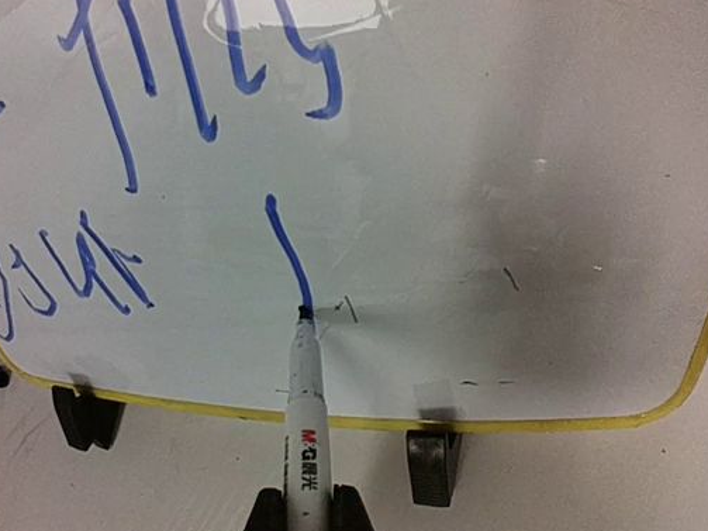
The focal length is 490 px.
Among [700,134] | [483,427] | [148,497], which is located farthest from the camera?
[148,497]

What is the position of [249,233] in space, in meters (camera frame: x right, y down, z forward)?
(-0.029, -0.009, 0.131)

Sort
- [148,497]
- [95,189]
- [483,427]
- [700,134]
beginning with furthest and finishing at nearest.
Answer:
[148,497] > [483,427] > [95,189] > [700,134]

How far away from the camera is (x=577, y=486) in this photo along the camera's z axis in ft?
0.519

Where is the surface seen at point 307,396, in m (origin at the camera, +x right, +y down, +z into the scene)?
(-0.011, 0.031, 0.114)

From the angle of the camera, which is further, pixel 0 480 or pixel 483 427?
pixel 0 480

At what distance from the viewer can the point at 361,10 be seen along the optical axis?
94 millimetres

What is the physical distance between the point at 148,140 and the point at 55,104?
0.110 ft

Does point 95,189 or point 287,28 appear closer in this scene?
point 287,28

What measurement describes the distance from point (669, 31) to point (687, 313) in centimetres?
8.0

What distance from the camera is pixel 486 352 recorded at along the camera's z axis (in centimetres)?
14.1

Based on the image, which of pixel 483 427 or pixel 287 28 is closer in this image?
pixel 287 28

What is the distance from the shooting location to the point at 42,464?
201 millimetres

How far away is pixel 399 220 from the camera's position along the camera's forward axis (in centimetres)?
12.1

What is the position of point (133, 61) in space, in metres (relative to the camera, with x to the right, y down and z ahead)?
(-0.055, -0.052, 0.107)

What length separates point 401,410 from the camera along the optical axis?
161 mm

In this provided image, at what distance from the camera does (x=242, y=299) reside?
14.5cm

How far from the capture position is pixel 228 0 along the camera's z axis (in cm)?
9.6

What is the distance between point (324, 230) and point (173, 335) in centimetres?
7.4

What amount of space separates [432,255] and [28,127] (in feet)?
0.415

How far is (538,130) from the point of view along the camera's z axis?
0.102m

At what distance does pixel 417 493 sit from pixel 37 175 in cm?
16.6

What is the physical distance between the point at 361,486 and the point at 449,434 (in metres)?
0.047
